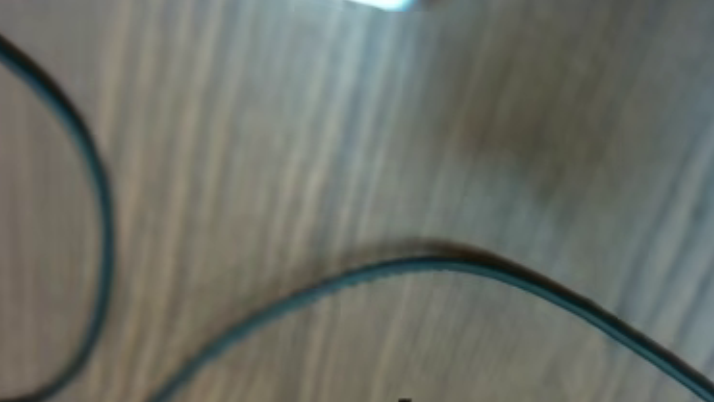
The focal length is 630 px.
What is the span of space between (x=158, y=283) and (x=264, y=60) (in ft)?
0.28

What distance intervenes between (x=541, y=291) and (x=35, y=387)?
19.6 centimetres

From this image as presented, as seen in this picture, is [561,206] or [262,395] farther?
[262,395]

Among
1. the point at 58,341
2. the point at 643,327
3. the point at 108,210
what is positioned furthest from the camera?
the point at 58,341

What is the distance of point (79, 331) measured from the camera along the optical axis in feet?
0.75

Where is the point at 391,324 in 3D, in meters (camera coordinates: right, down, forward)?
(0.011, 0.040, 0.200)

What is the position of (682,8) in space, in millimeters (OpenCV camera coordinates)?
(79, -47, 148)

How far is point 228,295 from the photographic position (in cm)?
21.0

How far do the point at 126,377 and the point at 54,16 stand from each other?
12.7 cm

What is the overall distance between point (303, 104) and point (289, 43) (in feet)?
0.06

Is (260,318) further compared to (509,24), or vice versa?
(260,318)

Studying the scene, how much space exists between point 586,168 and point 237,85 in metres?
0.10

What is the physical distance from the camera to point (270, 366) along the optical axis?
0.713ft

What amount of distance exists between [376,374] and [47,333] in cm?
12.3

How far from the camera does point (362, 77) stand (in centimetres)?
17.3

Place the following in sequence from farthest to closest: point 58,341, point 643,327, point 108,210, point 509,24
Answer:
point 58,341, point 108,210, point 643,327, point 509,24

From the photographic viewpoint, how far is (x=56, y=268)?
221 mm

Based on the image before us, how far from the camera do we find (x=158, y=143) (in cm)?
19.4

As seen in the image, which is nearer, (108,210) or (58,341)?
(108,210)

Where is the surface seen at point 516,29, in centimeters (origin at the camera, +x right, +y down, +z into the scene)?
(4.1, -4.4, 15.9)

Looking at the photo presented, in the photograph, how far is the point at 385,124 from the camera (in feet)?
0.58

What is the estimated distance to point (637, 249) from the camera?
17.2 centimetres

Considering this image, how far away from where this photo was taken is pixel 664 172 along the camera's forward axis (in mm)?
163
